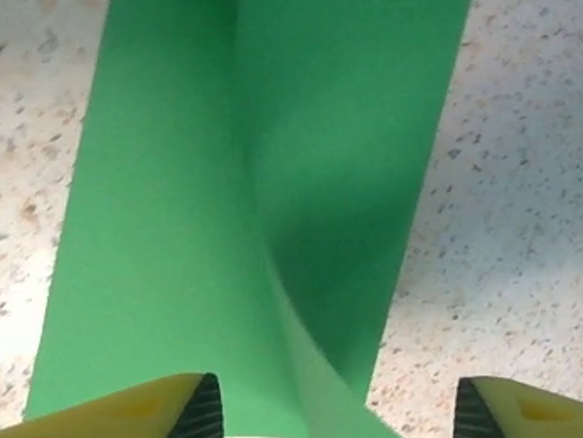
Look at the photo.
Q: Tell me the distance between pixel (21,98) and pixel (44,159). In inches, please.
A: 0.6 inches
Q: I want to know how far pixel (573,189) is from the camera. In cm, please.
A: 23.8 centimeters
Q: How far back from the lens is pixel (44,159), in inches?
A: 6.0 inches
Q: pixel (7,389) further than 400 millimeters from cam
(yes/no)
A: No
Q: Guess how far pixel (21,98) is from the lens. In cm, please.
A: 14.7 centimeters
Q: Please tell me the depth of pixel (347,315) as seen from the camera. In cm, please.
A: 20.9 centimeters
